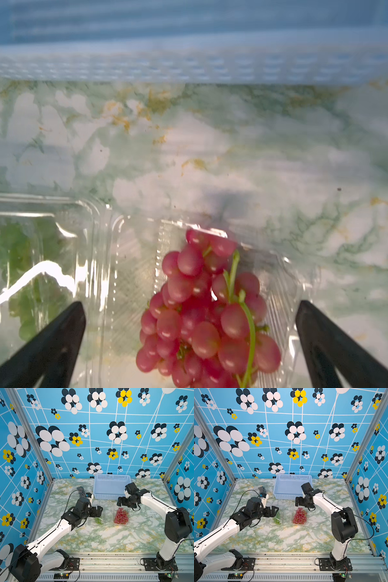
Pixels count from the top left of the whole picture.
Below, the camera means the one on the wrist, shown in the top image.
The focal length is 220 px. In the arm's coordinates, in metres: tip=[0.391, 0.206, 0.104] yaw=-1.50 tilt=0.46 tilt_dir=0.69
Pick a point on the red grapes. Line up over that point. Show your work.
Red grapes: pixel (205, 319)
Where the gripper would land: (208, 260)
Error right in the picture ≈ -0.001 m
Error up in the picture ≈ -0.038 m
Picture right, in the arm's axes = (cos(yaw), sin(yaw)) = (cos(-1.50), sin(-1.50)) = (0.071, -0.997)
Picture up, in the arm's axes = (-sin(yaw), cos(yaw)) = (0.997, 0.071)
Move = error right * picture right + error up * picture up = -0.001 * (0.071, -0.997) + (-0.038) * (0.997, 0.071) = (-0.038, -0.002) m
Goal = tip + move = (0.391, 0.206) + (-0.038, -0.002) = (0.353, 0.204) m
Distance to move = sqrt((-0.038)^2 + (-0.002)^2) = 0.038 m
Already lined up (within 0.02 m)? 0.038 >= 0.02, so no
